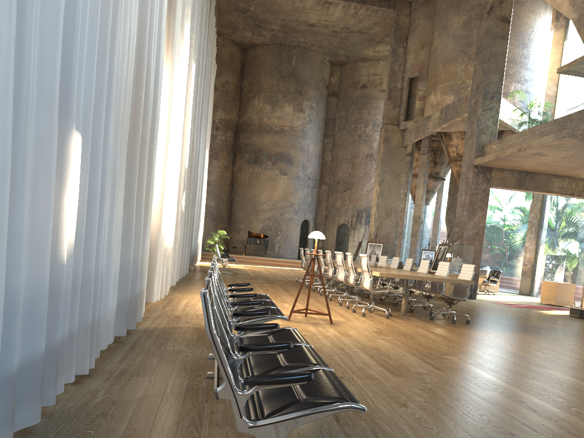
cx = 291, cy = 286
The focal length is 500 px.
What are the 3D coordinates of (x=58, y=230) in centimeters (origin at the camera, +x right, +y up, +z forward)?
(-117, 28, 252)

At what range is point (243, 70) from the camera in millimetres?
27694

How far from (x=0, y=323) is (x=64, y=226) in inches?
34.2

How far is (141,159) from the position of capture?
4.73 meters

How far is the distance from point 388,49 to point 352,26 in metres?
3.12

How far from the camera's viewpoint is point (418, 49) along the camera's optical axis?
20.3 m

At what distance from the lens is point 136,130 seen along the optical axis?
4.36 m

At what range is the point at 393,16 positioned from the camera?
22134mm

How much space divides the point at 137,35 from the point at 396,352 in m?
3.94

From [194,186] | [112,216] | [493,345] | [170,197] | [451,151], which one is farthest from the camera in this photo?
[451,151]

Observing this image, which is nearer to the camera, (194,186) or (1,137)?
(1,137)

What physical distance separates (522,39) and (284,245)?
47.8 feet

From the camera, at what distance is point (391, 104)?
2100 centimetres

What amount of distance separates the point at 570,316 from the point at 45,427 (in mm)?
12334

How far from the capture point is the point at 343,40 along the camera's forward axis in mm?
25210

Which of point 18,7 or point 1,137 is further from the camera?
point 18,7

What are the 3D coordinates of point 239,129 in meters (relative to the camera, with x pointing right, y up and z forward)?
(-2.94, 8.77, 27.90)

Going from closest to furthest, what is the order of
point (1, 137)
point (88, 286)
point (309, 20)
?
1. point (1, 137)
2. point (88, 286)
3. point (309, 20)

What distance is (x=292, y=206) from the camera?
89.6ft

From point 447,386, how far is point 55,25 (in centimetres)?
364

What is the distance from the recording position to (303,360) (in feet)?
9.14

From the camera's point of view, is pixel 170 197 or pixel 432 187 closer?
pixel 170 197

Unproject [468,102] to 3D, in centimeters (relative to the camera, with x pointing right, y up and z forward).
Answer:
(549, 574, 1559)
